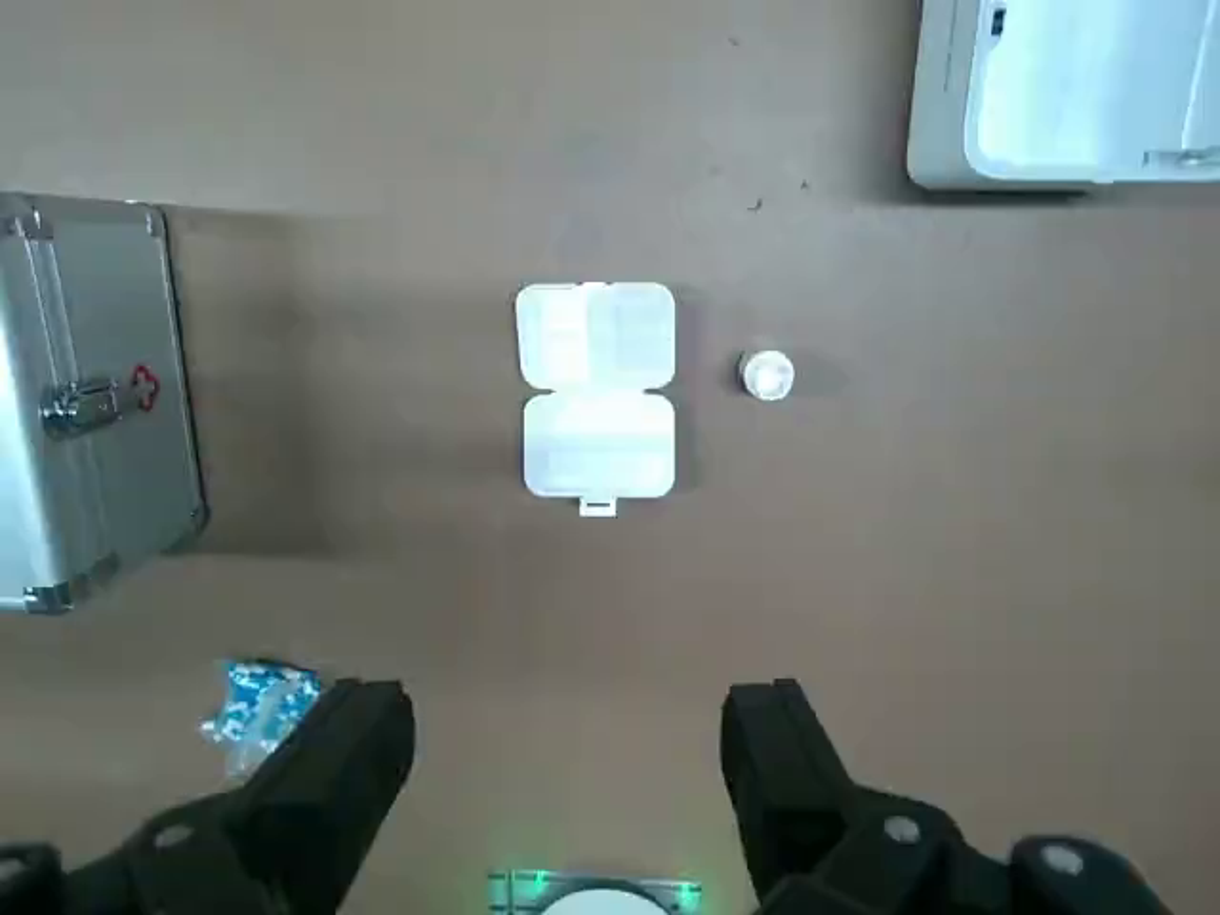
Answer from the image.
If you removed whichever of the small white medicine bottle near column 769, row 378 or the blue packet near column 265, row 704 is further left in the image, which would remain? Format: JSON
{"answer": "the small white medicine bottle"}
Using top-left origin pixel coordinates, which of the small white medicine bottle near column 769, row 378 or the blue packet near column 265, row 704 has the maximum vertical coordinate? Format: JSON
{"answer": "the blue packet"}
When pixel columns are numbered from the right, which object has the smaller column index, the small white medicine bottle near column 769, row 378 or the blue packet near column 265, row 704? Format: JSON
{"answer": "the small white medicine bottle"}
